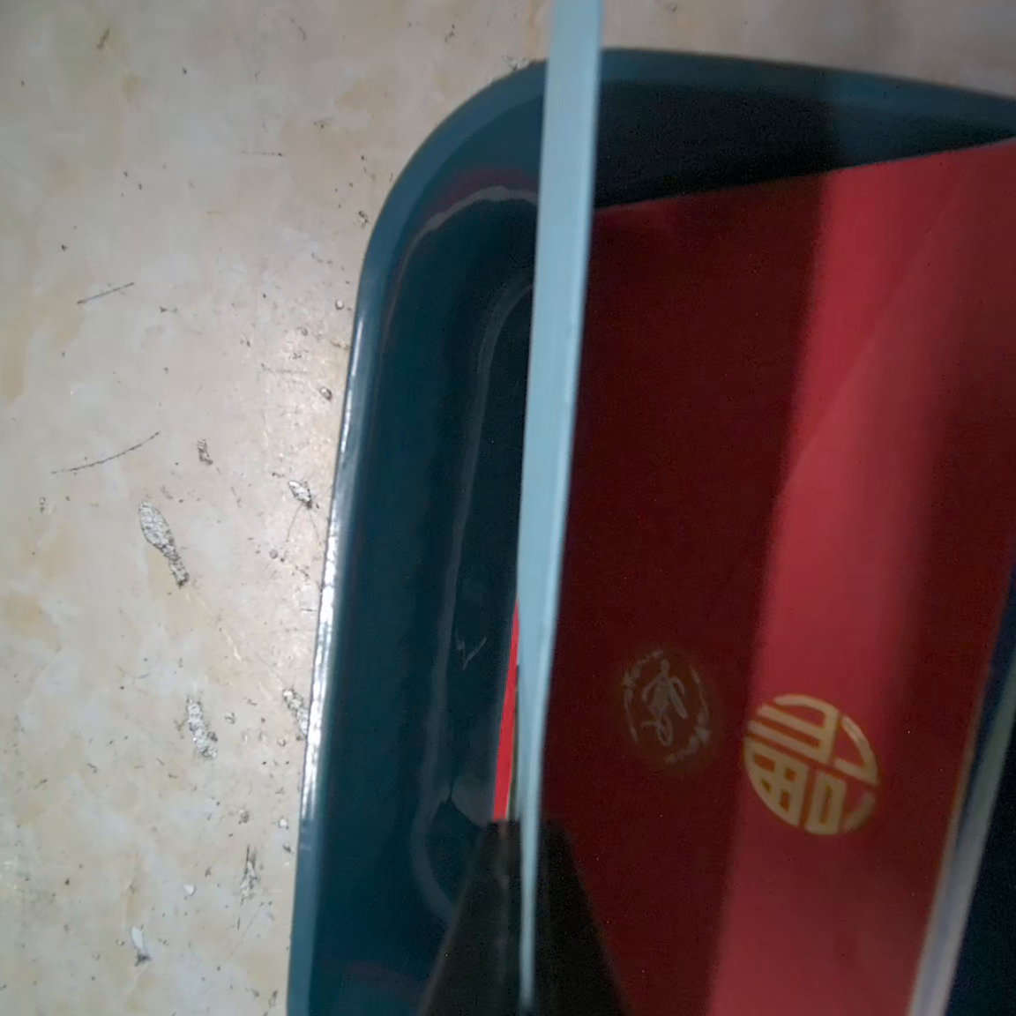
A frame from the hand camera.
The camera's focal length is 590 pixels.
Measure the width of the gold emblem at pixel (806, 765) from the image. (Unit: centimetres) about 2.3 cm
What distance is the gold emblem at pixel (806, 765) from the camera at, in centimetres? about 11.4 cm
